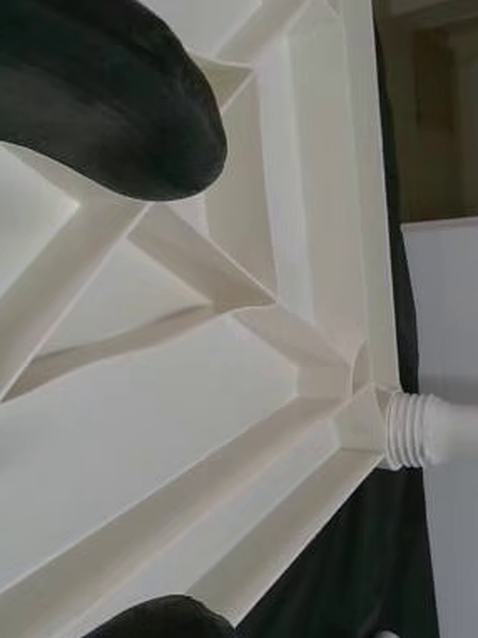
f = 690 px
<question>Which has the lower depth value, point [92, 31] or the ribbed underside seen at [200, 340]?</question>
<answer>point [92, 31]</answer>
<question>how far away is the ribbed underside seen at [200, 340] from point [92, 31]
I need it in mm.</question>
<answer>249</answer>
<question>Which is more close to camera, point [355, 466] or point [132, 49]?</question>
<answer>point [132, 49]</answer>
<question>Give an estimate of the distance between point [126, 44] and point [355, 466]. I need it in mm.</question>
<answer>383</answer>
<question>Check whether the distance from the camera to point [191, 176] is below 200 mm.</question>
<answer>Yes</answer>
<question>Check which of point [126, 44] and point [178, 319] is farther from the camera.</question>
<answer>point [178, 319]</answer>
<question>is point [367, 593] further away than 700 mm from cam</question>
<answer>No</answer>
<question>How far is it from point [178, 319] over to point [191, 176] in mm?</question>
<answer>200</answer>
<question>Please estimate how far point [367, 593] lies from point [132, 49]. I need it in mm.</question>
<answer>492</answer>
